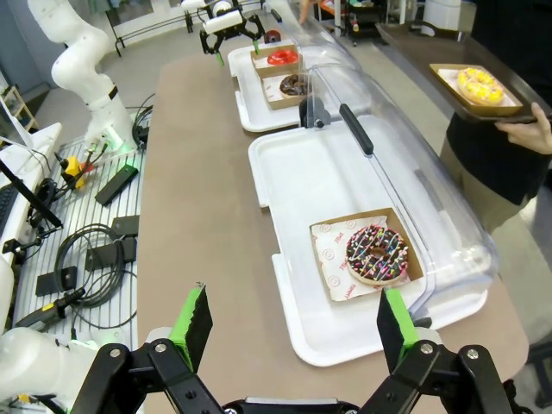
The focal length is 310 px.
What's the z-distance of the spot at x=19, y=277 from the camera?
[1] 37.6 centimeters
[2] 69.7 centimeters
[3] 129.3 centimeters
[2] 69.7 centimeters
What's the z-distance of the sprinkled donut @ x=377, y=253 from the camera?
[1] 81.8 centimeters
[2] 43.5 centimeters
[2] 43.5 centimeters
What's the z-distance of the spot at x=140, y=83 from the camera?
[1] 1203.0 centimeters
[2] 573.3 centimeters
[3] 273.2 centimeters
[3] 273.2 centimeters
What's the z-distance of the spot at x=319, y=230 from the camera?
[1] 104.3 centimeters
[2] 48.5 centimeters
[2] 48.5 centimeters
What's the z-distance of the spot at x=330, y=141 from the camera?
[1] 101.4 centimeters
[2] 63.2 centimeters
[2] 63.2 centimeters
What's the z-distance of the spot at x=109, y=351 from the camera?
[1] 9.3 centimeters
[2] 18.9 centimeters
[1] 9.3 centimeters
